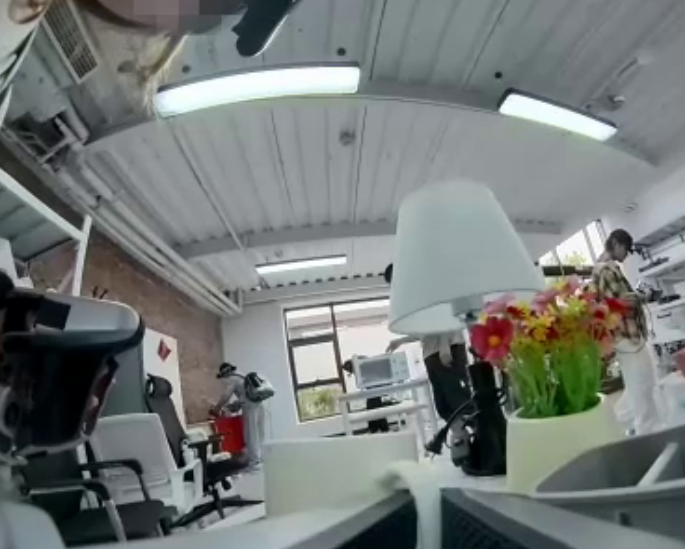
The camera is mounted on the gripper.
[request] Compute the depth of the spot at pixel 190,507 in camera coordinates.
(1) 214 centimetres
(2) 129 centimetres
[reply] (2) 129 centimetres
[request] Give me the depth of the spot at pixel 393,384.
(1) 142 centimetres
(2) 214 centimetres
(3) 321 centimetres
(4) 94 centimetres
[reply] (2) 214 centimetres
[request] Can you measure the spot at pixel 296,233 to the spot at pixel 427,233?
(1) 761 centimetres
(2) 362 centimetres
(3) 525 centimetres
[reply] (2) 362 centimetres
